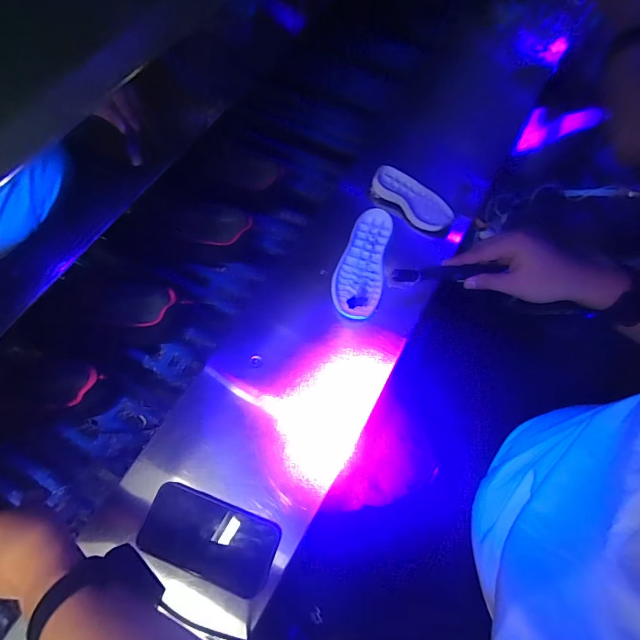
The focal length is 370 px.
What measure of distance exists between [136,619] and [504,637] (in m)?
0.269

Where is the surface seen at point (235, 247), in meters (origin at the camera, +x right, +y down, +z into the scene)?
(-0.151, -0.129, 0.657)

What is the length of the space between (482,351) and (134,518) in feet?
2.937

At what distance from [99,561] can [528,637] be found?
1.151 ft

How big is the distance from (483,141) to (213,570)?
4.679ft

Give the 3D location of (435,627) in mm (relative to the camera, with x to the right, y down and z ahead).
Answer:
(167, 444, 536)

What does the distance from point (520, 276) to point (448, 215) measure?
0.248 meters

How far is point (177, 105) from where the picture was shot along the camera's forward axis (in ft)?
2.386

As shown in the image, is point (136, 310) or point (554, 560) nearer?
point (554, 560)

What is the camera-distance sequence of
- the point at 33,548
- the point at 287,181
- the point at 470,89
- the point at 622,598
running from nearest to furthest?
1. the point at 622,598
2. the point at 33,548
3. the point at 287,181
4. the point at 470,89

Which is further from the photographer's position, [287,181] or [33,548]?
[287,181]

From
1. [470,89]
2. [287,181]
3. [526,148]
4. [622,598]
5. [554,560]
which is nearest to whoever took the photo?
[622,598]

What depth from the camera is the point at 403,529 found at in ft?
2.191

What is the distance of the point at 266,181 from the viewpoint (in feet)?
2.280

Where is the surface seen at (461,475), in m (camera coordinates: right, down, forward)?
(0.394, 0.431, 1.028)

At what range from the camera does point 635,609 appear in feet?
0.689

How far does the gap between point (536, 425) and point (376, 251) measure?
0.339 metres

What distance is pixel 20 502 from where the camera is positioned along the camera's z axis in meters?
0.518

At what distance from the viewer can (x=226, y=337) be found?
0.631 metres

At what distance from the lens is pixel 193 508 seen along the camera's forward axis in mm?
461

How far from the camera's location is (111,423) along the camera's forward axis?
557 millimetres

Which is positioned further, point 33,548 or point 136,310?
point 136,310

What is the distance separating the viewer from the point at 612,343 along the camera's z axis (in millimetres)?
871
